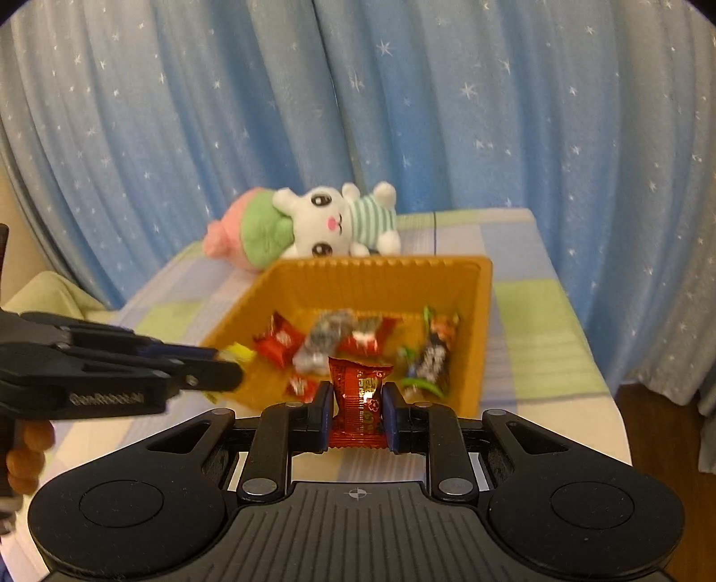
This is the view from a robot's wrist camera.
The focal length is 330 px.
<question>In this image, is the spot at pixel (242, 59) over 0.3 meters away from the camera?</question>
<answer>yes</answer>
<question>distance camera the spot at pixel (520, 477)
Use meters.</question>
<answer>Maybe 0.056 meters.</answer>
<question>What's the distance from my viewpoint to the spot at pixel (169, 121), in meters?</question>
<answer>Looks like 0.626 meters.</answer>
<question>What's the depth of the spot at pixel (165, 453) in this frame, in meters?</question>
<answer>About 0.062 meters.</answer>
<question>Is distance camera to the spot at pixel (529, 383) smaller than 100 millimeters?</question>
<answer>no</answer>
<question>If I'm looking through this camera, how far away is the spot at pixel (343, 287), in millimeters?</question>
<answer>About 404 millimeters.</answer>
